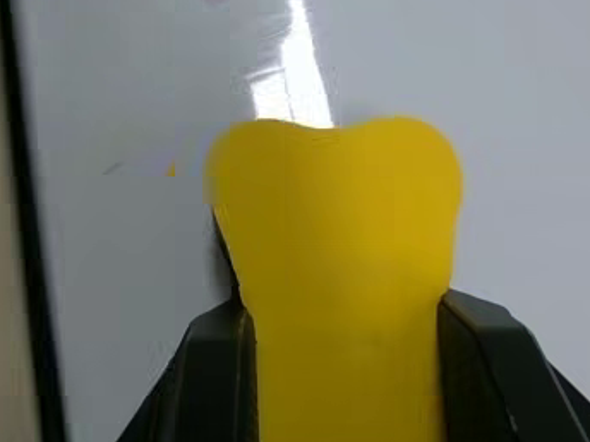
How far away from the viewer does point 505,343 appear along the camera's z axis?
0.253 feet

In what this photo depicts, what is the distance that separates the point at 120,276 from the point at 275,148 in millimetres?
35

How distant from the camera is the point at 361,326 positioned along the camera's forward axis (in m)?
0.091

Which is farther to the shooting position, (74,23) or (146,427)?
(74,23)

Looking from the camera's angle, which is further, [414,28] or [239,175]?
[414,28]

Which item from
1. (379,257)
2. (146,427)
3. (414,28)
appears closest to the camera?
(146,427)

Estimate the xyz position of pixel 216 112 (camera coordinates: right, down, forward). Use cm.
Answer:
(-1.4, -1.9, 12.3)

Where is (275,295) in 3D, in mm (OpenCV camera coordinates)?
(-3, 10, 91)

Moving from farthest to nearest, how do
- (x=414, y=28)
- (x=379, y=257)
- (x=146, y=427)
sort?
(x=414, y=28), (x=379, y=257), (x=146, y=427)

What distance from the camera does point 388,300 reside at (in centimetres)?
9.3

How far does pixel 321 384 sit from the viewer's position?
0.290 ft

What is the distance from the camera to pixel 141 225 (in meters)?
0.113

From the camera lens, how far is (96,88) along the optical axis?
12.1 cm

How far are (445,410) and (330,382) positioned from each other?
0.052 ft

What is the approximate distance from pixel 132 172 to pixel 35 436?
0.152ft

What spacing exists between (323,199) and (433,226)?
0.053 ft

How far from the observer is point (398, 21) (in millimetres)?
133

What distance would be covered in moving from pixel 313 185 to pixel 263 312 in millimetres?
19

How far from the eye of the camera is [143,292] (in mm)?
109

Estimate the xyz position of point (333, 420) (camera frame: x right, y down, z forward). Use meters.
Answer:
(0.005, 0.026, 0.087)

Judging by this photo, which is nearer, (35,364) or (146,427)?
(146,427)

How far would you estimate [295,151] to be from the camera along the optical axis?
0.316ft
